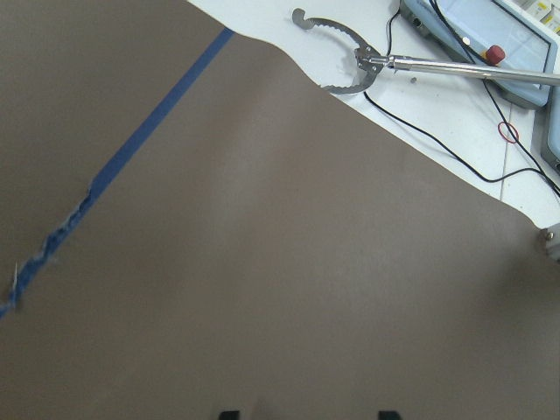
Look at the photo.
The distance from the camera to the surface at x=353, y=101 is 557mm.
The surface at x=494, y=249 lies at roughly 381mm from the camera.
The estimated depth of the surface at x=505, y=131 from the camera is 659mm.
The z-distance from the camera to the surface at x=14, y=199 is 249mm.
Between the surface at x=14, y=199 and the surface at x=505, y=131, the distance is 679mm.
